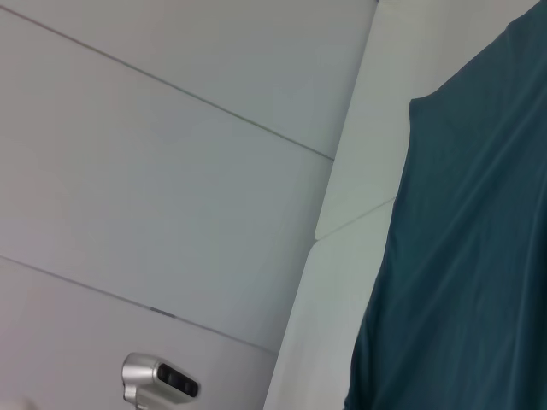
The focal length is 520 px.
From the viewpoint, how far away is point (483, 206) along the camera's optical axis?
19.30 inches

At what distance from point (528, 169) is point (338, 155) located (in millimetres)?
557

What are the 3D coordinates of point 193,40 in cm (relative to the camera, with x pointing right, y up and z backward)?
(-16.4, 32.3, -100.8)

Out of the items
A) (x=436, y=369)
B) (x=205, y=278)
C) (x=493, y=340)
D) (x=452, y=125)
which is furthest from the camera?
(x=205, y=278)

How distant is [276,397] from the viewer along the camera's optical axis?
82.0 centimetres

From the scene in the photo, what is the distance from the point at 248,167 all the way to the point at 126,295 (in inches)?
12.63

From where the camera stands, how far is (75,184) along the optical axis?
0.909 meters

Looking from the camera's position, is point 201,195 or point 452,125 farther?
point 201,195

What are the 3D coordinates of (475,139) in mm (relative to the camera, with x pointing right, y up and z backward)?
(208, 72, -552)

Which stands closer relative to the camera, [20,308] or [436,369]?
[436,369]

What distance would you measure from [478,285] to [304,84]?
696 millimetres

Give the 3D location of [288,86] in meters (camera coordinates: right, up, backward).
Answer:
(0.020, 0.244, -1.049)

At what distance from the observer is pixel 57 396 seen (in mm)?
852

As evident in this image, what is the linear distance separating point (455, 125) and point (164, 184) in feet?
1.766

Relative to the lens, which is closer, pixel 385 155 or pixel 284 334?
pixel 385 155

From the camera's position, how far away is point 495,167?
498 mm

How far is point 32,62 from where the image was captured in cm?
92.4

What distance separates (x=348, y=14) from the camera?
1.121 meters

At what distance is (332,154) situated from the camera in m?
1.047

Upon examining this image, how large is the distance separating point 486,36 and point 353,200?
1.010 feet

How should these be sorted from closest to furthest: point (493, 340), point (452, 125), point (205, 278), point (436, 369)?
point (493, 340)
point (436, 369)
point (452, 125)
point (205, 278)

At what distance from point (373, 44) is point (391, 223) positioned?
533 millimetres

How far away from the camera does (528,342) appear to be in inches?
14.34
